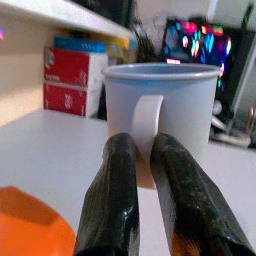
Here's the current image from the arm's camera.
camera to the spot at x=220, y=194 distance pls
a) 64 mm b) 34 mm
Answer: a
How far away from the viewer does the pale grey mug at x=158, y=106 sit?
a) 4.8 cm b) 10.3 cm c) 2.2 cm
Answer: b
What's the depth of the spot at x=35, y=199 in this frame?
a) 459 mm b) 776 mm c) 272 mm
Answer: c
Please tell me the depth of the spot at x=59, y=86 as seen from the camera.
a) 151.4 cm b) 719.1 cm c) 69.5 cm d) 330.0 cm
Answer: c
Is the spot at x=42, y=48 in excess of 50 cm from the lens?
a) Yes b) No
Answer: a
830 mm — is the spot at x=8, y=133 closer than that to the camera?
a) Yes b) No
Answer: a
